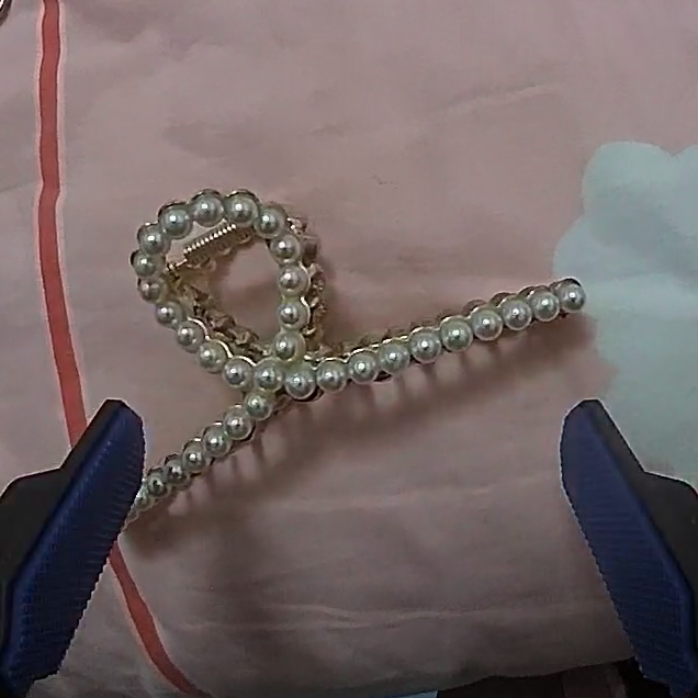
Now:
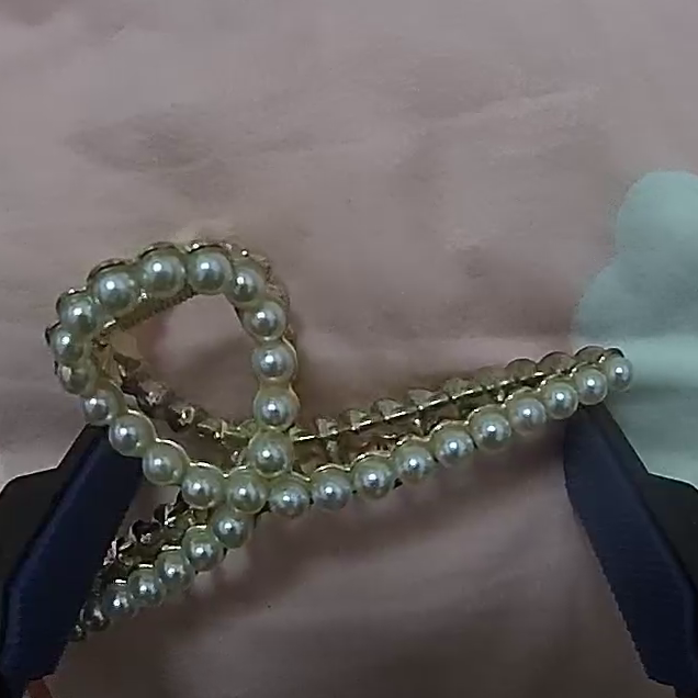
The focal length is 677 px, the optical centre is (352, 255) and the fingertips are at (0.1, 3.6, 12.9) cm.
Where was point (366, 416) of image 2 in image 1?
[384, 334]
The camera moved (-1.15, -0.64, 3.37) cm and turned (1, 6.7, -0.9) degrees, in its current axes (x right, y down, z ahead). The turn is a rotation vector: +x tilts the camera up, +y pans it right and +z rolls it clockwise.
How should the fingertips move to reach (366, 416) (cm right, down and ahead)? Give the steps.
In image 1: (384, 334)
Lens distortion: small
With the camera's turn undone = (384, 334) rotated by (-1, -6.7, 0.9) degrees = (303, 346)
Parallax in y = 346 - 416 = -70 px
Pixels from centre = 346 - 255 = 91 px
Depth = (focal length * move down - pixels from centre * move ahead) / parallax = (677 * (-0.64) - 91 * 3.37) / (-70) = (-433.28 - 306.67) / (-70) = -739.95 / (-70) = 10.6 cm
Right of the camera = (x - centre x) * depth / focal length = (366 - 352) * 10.6 / 677 = 0.2 cm
Down from the camera = (y - centre y) * depth / focal length = (416 - 255) * 10.6 / 677 = 2.5 cm
Offset = (right, down, depth) - fingertips = (0.2, 2.5, 10.6) - (0.1, 3.6, 12.9) = (0.1, -1.1, -2.3) cm
Is that point where the fingertips would close? maybe
